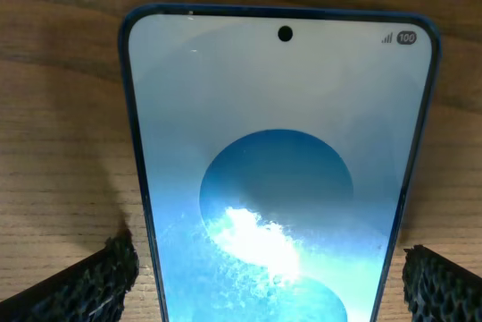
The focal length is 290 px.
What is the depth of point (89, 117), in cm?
7.8
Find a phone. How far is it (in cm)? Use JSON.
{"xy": [278, 94], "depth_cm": 7.7}
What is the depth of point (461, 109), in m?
0.084
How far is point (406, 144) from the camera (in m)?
0.086
